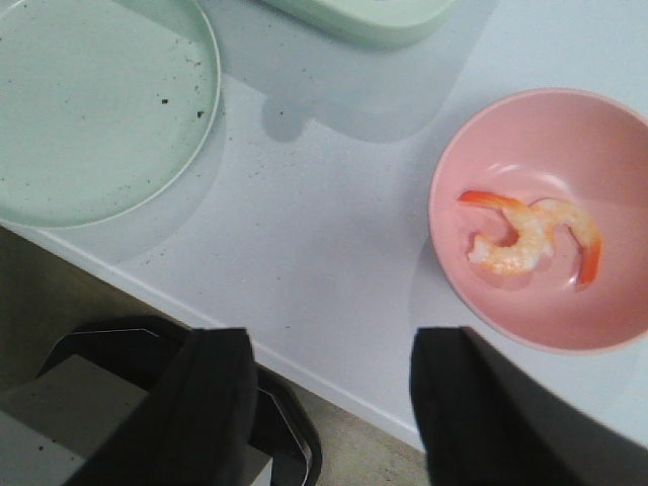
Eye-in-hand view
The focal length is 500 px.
| the surface at (570, 118) camera depth | 10.9 in |
| the surface at (85, 413) camera depth | 28.9 in |
| the surface at (207, 404) camera depth | 3.3 in |
| the surface at (516, 371) camera depth | 3.5 in |
| the surface at (286, 367) camera depth | 11.6 in |
| the surface at (644, 129) camera depth | 10.3 in |
